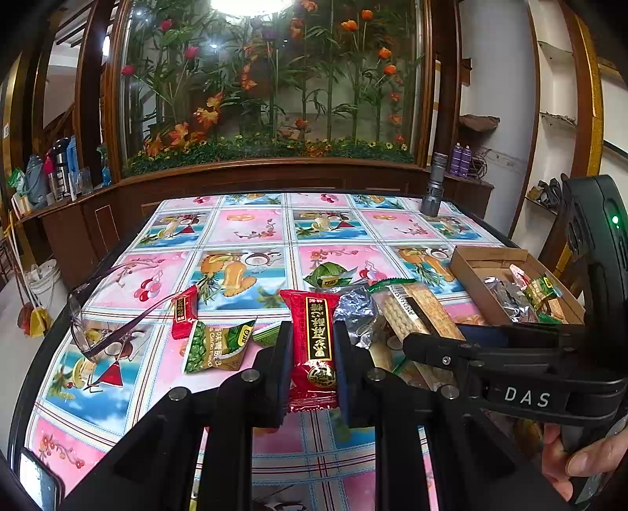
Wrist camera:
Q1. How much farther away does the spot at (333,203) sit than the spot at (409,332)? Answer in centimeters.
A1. by 37.4 centimetres

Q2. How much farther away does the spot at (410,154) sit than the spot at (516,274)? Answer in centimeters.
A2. by 101.9 centimetres

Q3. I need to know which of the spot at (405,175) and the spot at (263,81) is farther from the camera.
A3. That's the spot at (405,175).

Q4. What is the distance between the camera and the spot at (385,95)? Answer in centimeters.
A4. It's about 112.8 centimetres away.

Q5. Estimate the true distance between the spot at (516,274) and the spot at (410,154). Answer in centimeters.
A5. Around 126.6 centimetres, point to point.

